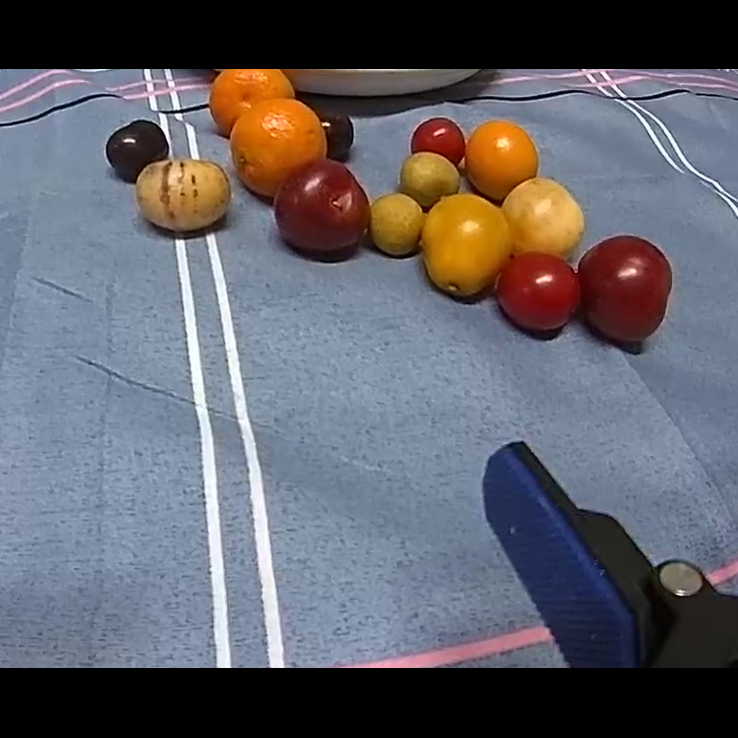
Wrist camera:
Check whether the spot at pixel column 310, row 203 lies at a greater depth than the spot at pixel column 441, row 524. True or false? True.
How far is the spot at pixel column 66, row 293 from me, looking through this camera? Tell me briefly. Maybe 220 mm.
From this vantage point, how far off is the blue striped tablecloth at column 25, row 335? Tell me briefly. Estimated at 205 mm.
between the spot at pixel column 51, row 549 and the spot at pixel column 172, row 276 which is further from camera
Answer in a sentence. The spot at pixel column 172, row 276 is deeper.
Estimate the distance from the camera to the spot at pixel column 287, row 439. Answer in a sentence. The camera is 197 mm from the spot at pixel column 287, row 439.
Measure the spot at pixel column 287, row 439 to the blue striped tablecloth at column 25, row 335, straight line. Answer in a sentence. I get 105 mm.
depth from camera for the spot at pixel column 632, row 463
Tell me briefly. Around 204 mm.
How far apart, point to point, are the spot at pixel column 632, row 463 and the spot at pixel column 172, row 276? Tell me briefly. Around 187 mm, point to point.
